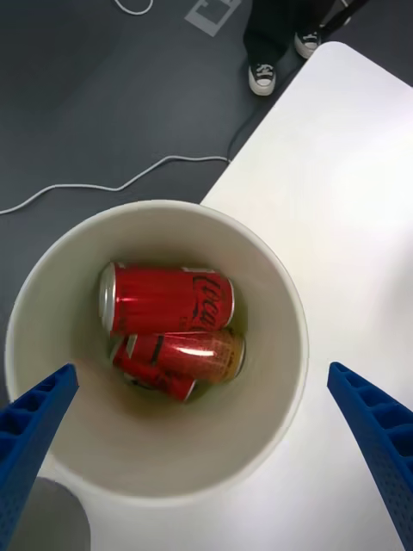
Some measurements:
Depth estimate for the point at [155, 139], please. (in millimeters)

roughly 1326 millimeters

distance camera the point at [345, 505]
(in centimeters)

roughly 43.7 centimeters

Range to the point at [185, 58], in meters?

roughly 1.391 meters

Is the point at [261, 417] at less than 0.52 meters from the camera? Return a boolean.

true

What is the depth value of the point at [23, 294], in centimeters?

roughly 22.9 centimeters

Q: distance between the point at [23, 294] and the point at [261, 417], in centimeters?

roughly 19.8 centimeters

